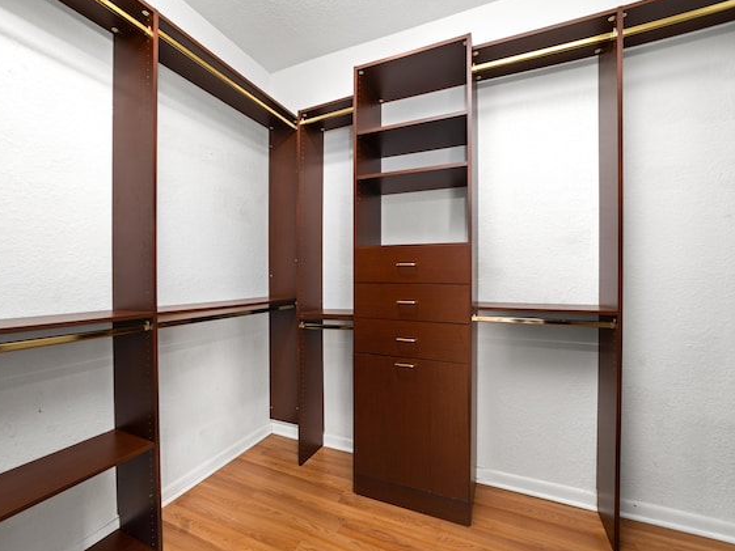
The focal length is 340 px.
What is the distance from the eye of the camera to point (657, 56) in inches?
64.4

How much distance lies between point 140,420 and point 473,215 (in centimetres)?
180

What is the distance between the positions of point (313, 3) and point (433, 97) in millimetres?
823

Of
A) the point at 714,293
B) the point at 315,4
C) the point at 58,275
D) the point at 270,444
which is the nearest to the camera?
the point at 58,275

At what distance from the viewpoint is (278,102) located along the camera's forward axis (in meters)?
2.27

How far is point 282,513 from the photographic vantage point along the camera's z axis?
5.48ft

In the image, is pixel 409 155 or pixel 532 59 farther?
pixel 409 155

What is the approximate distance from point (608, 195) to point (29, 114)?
2390 mm

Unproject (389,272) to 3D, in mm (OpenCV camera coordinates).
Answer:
(109, -13, 1723)

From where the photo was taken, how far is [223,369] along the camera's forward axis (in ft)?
6.89

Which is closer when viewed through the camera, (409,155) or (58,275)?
(58,275)

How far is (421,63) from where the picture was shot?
176 cm

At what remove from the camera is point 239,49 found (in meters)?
2.22

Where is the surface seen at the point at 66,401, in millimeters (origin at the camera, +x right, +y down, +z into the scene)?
(-1199, 500, 1340)

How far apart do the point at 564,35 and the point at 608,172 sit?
2.17 ft

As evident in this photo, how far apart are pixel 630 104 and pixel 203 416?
2.76m

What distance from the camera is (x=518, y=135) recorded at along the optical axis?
1871mm

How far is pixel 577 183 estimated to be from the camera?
1.77m

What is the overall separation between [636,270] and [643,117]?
73cm

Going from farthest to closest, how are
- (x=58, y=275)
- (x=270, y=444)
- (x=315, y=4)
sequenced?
(x=270, y=444) > (x=315, y=4) > (x=58, y=275)

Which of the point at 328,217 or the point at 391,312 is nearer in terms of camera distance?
the point at 391,312

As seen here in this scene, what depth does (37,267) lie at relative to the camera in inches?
49.8

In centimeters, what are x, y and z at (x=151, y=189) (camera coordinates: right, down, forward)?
(-88, -35, 137)
